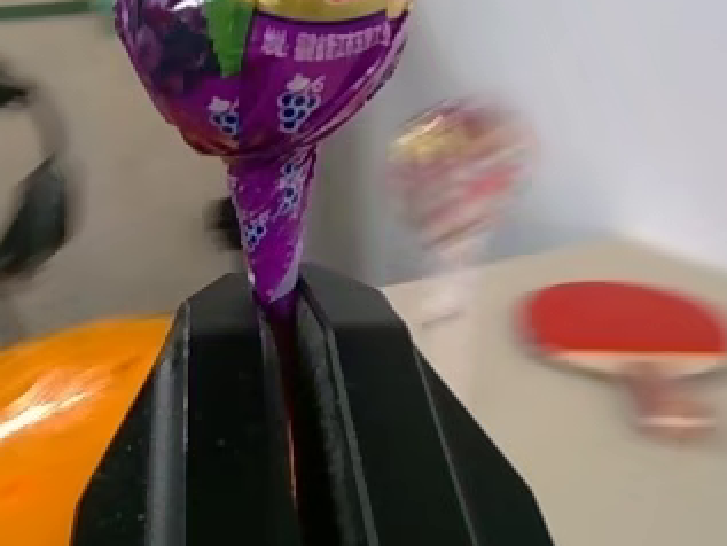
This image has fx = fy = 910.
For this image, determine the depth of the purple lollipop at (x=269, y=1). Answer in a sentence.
From the viewpoint of this photo, the purple lollipop at (x=269, y=1) is 0.082 m away.
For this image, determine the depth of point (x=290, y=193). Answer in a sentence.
From the viewpoint of this photo, point (x=290, y=193) is 0.090 m away.
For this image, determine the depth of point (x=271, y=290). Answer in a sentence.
From the viewpoint of this photo, point (x=271, y=290) is 0.091 m away.
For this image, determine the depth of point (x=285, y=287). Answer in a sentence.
From the viewpoint of this photo, point (x=285, y=287) is 0.091 m away.
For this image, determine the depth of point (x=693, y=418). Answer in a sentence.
From the viewpoint of this photo, point (x=693, y=418) is 0.616 m away.
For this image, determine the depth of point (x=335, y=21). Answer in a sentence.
From the viewpoint of this photo, point (x=335, y=21) is 0.084 m away.
